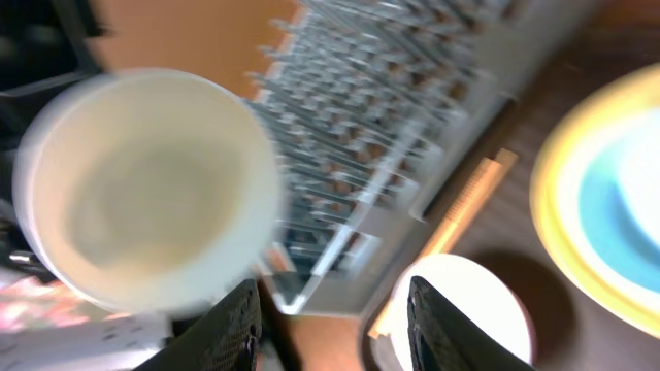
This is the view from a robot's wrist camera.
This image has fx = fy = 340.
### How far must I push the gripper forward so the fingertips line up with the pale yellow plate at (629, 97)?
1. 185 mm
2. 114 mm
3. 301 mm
1

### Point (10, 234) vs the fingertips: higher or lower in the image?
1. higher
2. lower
1

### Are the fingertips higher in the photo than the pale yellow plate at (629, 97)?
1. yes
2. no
2

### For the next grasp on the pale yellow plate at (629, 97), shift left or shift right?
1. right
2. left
1

